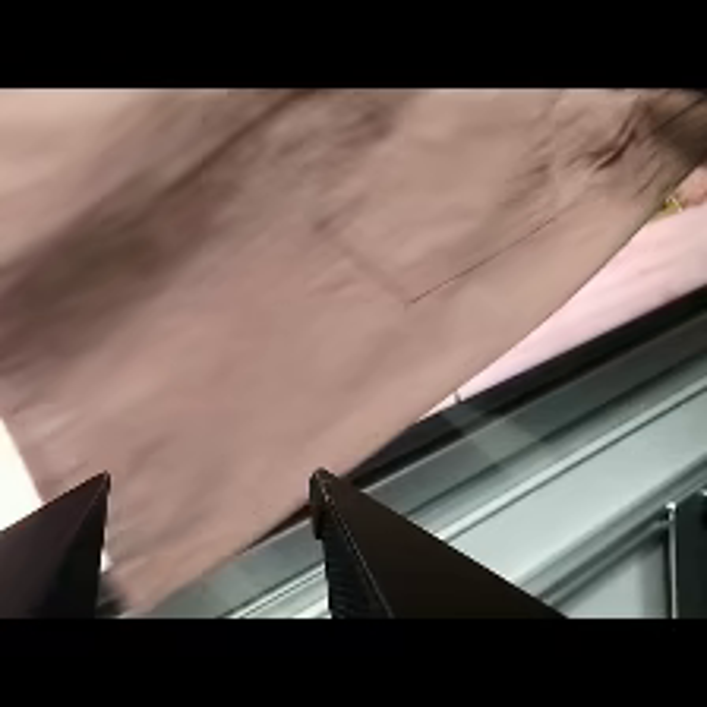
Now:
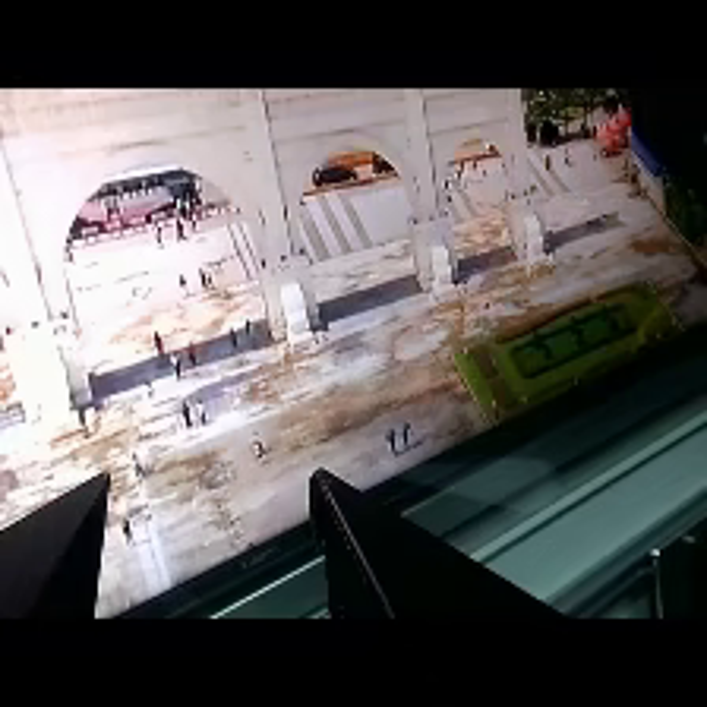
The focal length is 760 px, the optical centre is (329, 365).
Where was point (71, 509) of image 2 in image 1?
on the gripper
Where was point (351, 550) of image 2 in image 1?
on the gripper
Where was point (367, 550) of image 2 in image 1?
on the gripper
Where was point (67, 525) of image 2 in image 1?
on the gripper
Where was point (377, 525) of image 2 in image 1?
on the gripper
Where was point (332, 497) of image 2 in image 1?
on the gripper
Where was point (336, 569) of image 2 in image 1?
on the gripper
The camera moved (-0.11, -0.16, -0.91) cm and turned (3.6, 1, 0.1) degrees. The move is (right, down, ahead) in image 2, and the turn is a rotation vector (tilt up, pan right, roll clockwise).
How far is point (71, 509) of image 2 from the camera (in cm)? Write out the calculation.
In image 1: it moves with the camera, so can't triangulate
Depth by eye ≈ 13.7 cm
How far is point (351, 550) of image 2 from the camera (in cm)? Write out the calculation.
In image 1: it moves with the camera, so can't triangulate
Depth by eye ≈ 13.0 cm
